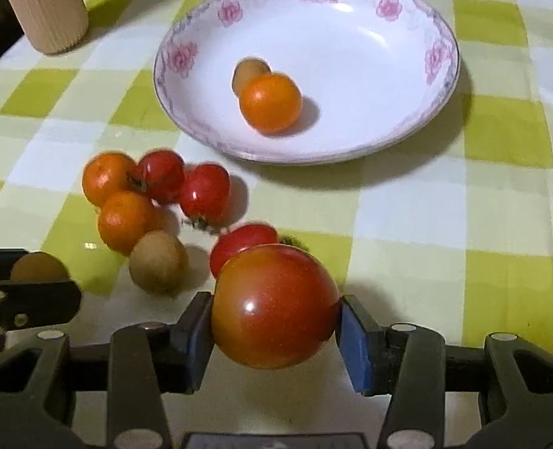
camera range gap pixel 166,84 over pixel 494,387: 182 millimetres.
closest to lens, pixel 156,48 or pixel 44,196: Pixel 44,196.
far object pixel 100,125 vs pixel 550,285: Pixel 100,125.
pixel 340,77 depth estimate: 277 millimetres.
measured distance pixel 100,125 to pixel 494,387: 280 millimetres.
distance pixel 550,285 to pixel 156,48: 307 millimetres.
